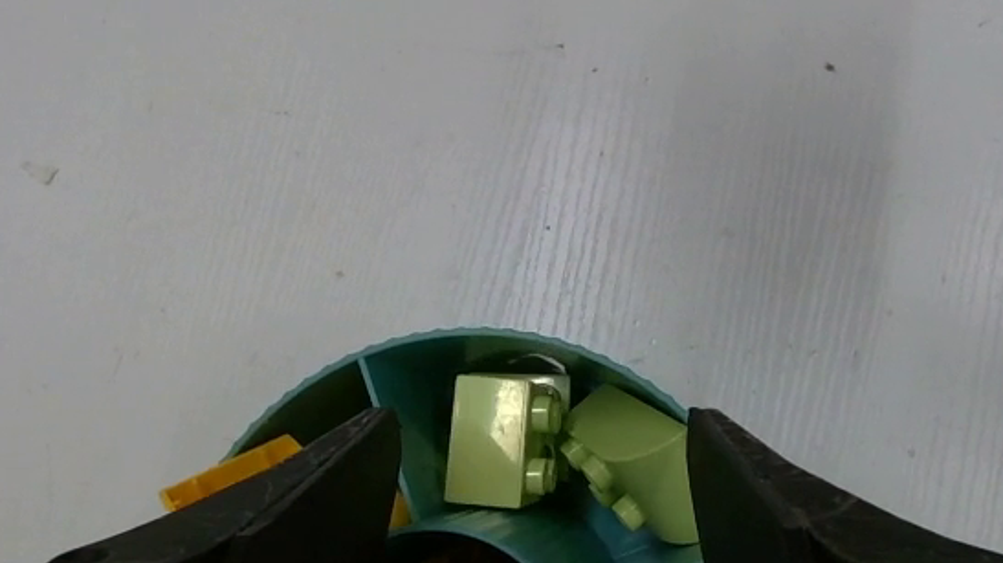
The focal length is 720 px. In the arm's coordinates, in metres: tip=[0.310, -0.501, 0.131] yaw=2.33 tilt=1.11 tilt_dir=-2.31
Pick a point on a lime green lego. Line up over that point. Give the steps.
Lime green lego: at (628, 450)
Spot straight below the gripper: (562, 437)
Offset right in the image ≈ 0.016 m
Offset up in the image ≈ -0.003 m
Image right, in the arm's axes = (cos(yaw), sin(yaw)) = (cos(2.33), sin(2.33)) = (-0.688, 0.725)
Image up, in the arm's axes = (-sin(yaw), cos(yaw)) = (-0.725, -0.688)
Move = offset right * image right + offset up * image up = 0.016 * (-0.688, 0.725) + (-0.003) * (-0.725, -0.688) = (-0.009, 0.014) m
Target = tip + move = (0.310, -0.501) + (-0.009, 0.014) = (0.301, -0.487) m
Distance to move = sqrt((-0.009)^2 + 0.014^2) = 0.017 m
Lined up before moving (within 0.02 m)? 0.017 < 0.02, so yes
